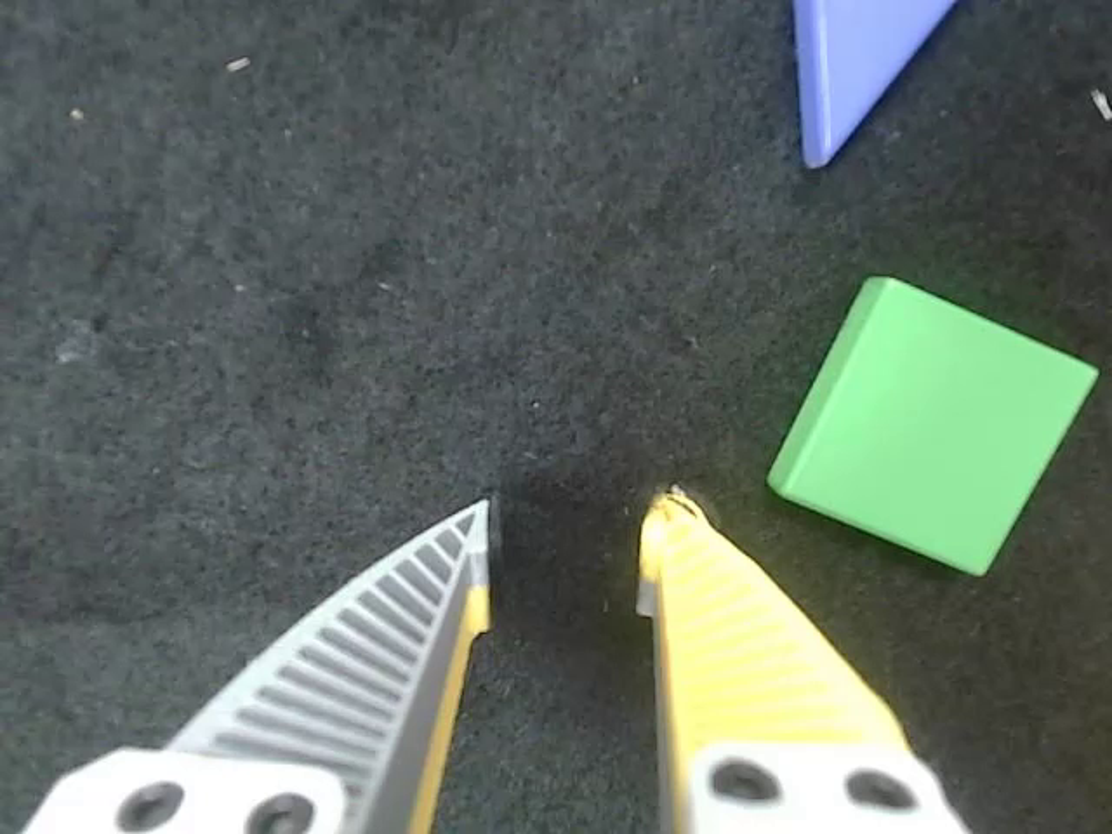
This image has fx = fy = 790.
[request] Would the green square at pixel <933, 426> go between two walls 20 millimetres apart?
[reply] nope
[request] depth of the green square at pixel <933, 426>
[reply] about 12.7 centimetres
